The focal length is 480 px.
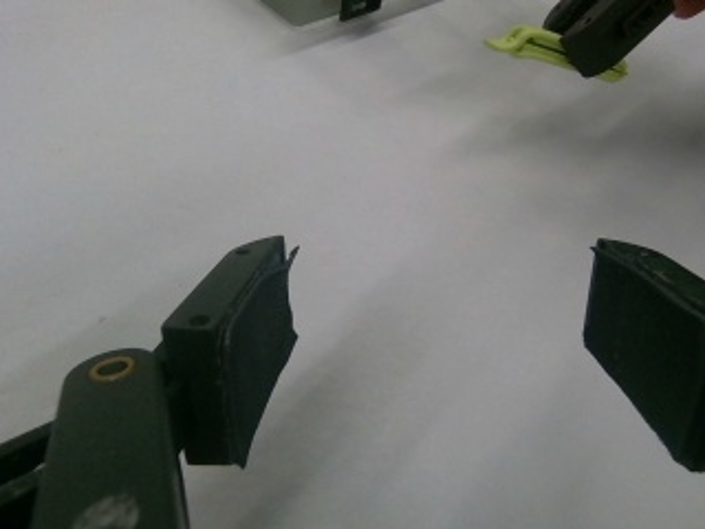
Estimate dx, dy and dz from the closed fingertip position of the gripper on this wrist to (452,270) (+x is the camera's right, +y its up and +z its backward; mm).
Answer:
(18, 0, -63)

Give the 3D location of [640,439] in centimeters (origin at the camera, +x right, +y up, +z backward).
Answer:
(9.5, -5.8, -15.0)

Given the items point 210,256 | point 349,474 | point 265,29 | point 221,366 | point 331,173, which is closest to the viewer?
point 221,366

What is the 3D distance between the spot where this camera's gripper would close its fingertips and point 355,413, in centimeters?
5.1

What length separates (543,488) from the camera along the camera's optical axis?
135 mm

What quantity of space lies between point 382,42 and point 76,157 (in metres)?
0.15

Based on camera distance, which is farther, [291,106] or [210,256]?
[291,106]

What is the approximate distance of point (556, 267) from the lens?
0.18 meters

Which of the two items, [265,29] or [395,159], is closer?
[395,159]

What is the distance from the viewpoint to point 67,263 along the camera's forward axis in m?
0.14

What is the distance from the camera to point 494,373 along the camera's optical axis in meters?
0.15

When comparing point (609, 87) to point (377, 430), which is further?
point (609, 87)

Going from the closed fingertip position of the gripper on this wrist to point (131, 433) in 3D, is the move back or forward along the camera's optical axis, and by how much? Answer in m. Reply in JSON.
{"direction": "back", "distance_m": 0.054}

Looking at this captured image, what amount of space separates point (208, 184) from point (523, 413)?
0.13m

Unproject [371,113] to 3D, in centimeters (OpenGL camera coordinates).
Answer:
(0.9, 6.7, -21.3)

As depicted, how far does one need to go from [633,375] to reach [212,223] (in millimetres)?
131

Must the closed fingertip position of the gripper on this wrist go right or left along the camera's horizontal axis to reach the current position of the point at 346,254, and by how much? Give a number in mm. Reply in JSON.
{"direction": "left", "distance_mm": 20}

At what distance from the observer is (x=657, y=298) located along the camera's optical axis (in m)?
0.08

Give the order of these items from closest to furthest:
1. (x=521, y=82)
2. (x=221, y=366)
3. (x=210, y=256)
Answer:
(x=221, y=366)
(x=210, y=256)
(x=521, y=82)

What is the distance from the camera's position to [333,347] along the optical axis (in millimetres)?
147

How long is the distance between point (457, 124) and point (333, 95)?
0.06 meters

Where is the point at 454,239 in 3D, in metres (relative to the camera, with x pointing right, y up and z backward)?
(0.040, 0.010, -0.182)

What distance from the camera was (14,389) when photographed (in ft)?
0.41

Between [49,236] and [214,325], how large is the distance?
10.7 cm

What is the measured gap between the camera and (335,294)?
0.16m

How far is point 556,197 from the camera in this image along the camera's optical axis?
0.21 metres

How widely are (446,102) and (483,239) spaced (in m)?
0.08
